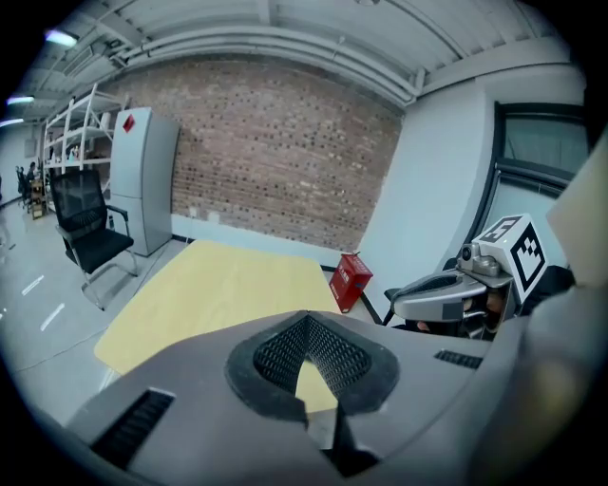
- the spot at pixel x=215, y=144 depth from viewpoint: 123 cm.
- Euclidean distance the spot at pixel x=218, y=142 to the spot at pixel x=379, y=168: 190 cm.
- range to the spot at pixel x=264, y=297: 39 cm.
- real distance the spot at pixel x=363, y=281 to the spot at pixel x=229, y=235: 161 cm.
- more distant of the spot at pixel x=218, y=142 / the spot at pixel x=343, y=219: The spot at pixel x=343, y=219.
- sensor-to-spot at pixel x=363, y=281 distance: 120 cm.
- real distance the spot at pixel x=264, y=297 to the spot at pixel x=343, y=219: 159 cm.
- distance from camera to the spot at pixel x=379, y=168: 157 cm.
